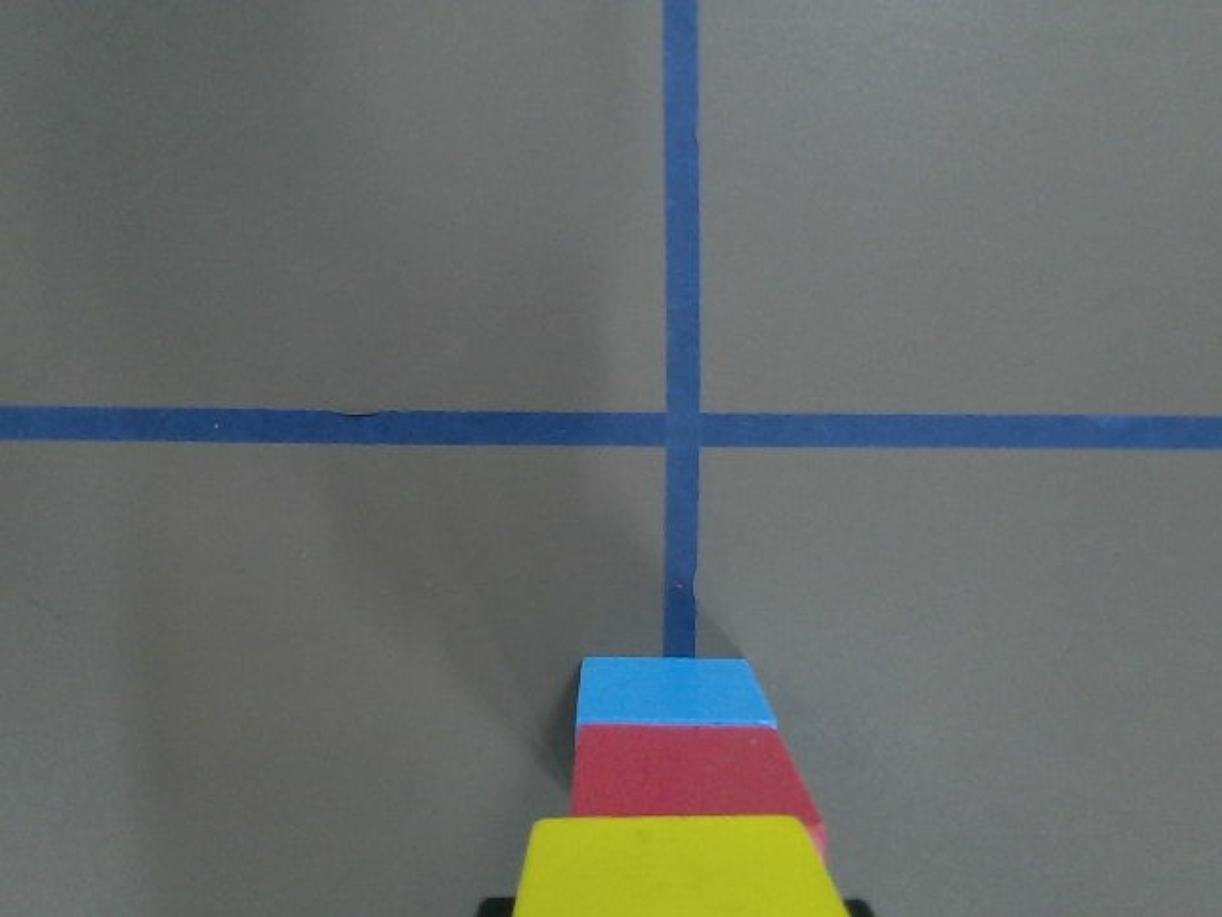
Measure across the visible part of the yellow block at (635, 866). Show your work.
Physical size ≈ 4.8 cm
Endpoints: (524, 866), (823, 866)
Size in the image = 823 − 524 = 299 px
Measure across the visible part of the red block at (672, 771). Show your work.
Physical size ≈ 5.1 cm
Endpoints: (576, 757), (809, 791)
Size in the image = √((809 − 576)² + (791 − 757)²) = 235 px
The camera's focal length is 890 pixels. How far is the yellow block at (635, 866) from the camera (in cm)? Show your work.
Depth = focal length × physical size ÷ size in the image = 890 × 4.8 ÷ 299 = 14.3 cm
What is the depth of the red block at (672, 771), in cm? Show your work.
Depth = focal length × physical size ÷ size in the image = 890 × 5.1 ÷ 235 = 19.3 cm
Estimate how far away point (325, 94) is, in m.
0.25
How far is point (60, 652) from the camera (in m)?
0.27
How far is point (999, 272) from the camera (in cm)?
25.6
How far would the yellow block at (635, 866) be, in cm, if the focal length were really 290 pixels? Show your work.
Depth = focal length × physical size ÷ size in the image = 290 × 4.8 ÷ 299 = 4.7 cm
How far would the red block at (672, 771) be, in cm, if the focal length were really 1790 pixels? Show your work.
Depth = focal length × physical size ÷ size in the image = 1790 × 5.1 ÷ 235 = 38.8 cm
